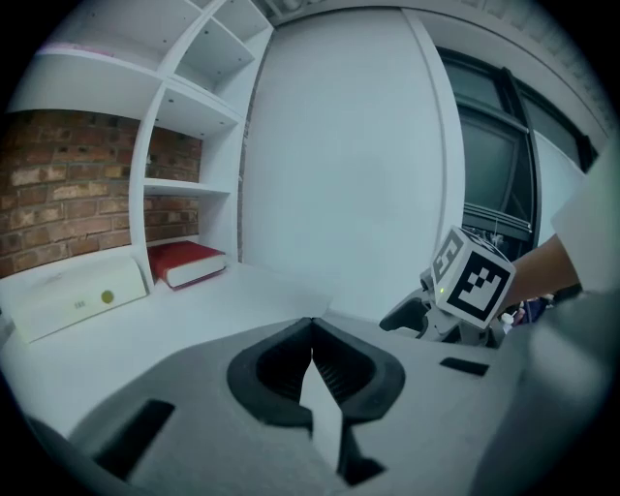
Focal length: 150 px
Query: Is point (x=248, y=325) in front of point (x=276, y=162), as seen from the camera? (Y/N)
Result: Y
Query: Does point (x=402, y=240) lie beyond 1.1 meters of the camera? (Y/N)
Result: N
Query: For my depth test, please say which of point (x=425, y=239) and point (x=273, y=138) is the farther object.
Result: Point (x=273, y=138) is the farther one.
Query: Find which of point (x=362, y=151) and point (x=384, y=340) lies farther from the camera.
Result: I'd go with point (x=362, y=151).
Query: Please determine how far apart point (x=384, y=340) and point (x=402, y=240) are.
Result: About 0.628 meters.
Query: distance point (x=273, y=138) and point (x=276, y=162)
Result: roughly 0.161 meters
